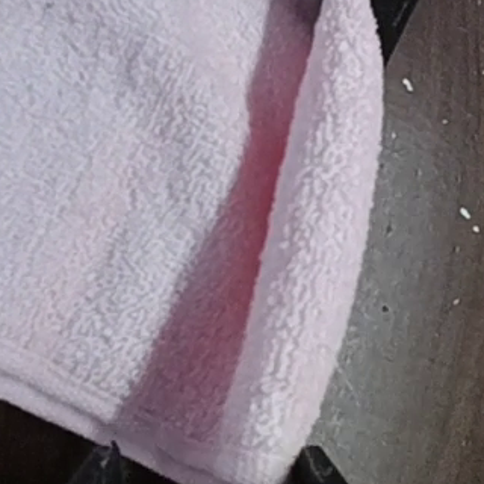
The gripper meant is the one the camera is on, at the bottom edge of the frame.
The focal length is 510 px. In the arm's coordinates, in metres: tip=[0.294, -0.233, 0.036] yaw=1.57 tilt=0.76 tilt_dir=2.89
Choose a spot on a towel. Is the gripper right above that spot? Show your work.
Towel: pixel (35, 108)
Going straight down, the gripper lands at: (207, 471)
Gap right in the picture: about -0.040 m
Gap up in the picture: about 0.079 m
Picture right, in the arm's axes = (cos(yaw), sin(yaw)) = (cos(1.57), sin(1.57)) = (0.001, 1.000)
Picture up, in the arm's axes = (-sin(yaw), cos(yaw)) = (-1.000, 0.001)
Move = gap right * picture right + gap up * picture up = -0.040 * (0.001, 1.000) + 0.079 * (-1.000, 0.001) = (-0.079, -0.040) m
New position = tip + move = (0.294, -0.233) + (-0.079, -0.040) = (0.215, -0.273) m
Length of the move = sqrt((-0.079)^2 + (-0.040)^2) = 0.089 m
Lined up (within 0.02 m)? 0.089 >= 0.02, so no
